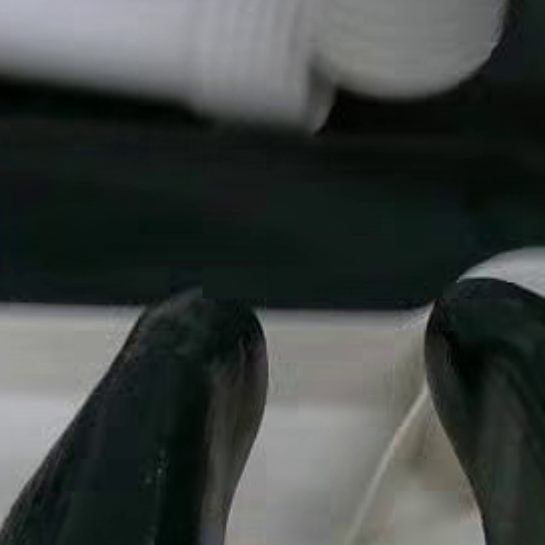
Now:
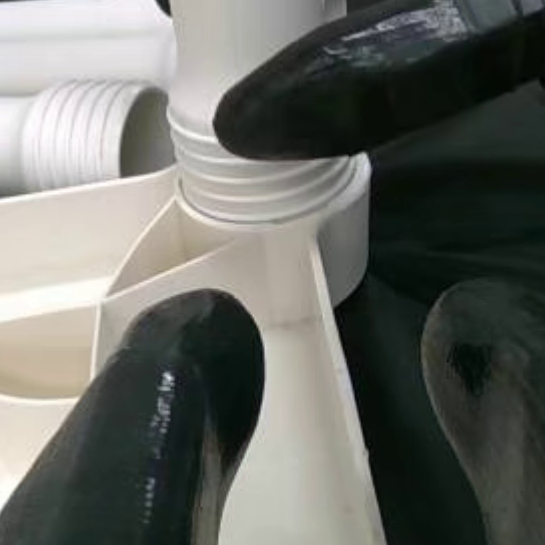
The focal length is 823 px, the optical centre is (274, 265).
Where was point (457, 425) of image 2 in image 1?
on the gripper
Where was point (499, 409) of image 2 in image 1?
on the gripper
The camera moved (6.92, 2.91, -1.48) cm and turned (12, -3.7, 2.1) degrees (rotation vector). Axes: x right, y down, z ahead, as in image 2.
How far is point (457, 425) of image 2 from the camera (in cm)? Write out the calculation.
Match in image 1: it moves with the camera, so can't triangulate
Depth ≈ 9.3 cm
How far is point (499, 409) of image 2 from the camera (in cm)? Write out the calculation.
Match in image 1: it moves with the camera, so can't triangulate
Depth ≈ 7.8 cm
